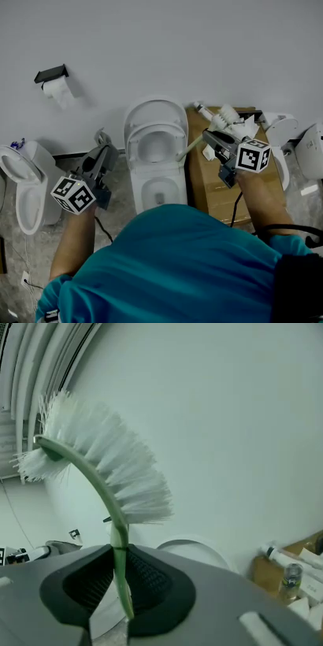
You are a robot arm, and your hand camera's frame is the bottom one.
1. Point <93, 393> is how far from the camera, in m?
0.663
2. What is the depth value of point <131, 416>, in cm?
57.4
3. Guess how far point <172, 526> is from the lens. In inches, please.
22.2
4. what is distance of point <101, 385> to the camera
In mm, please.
618
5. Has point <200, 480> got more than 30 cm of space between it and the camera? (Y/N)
Y
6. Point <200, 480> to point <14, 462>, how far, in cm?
268.0
